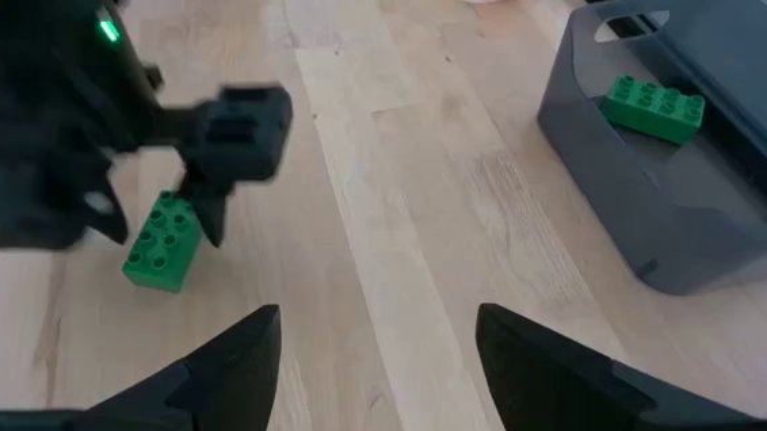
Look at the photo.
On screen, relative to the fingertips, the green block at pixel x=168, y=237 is higher.
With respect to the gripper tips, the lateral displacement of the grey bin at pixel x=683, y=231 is 7 inches to the right.
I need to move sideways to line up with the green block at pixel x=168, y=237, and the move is 4 inches to the left.
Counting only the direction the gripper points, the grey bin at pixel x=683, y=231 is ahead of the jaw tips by 5 inches.
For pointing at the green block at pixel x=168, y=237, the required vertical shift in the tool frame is down.
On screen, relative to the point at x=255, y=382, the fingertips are higher.
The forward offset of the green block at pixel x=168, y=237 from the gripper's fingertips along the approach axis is 6 inches.
